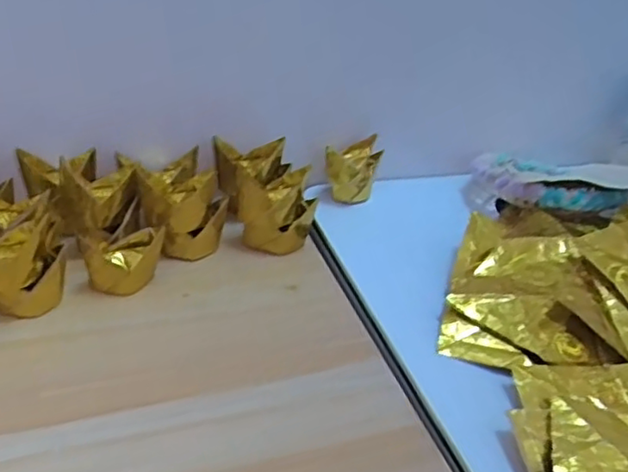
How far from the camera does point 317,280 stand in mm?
484

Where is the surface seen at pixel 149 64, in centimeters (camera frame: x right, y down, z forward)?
(-26.8, -27.4, 102.5)

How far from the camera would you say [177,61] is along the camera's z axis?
1.018 meters

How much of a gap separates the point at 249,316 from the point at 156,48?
2.306 feet

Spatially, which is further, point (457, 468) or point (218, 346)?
point (218, 346)

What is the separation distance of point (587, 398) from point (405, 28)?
0.544 m

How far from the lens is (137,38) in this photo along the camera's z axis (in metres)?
1.018

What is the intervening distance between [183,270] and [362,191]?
6.96 inches

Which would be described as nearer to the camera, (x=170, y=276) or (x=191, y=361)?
(x=191, y=361)

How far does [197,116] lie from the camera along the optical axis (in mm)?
1022

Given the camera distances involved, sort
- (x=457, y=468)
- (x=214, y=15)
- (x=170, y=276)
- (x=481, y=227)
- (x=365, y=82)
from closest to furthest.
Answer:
(x=457, y=468), (x=170, y=276), (x=481, y=227), (x=365, y=82), (x=214, y=15)

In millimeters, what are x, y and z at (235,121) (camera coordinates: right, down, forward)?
(-128, -179, 1015)

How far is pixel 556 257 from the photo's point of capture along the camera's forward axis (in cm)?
50.4

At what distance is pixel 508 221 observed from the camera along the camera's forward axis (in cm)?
57.2

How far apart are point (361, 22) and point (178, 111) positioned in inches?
13.11

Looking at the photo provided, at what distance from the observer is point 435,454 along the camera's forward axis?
374 mm

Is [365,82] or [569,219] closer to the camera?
[569,219]

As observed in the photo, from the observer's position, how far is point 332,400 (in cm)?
40.4

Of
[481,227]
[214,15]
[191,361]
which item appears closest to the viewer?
[191,361]

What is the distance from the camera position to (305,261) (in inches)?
19.71

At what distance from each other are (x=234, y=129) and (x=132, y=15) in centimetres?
23.9

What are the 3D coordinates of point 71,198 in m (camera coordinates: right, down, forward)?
(-0.173, -0.026, 0.437)

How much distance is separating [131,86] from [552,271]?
769 mm
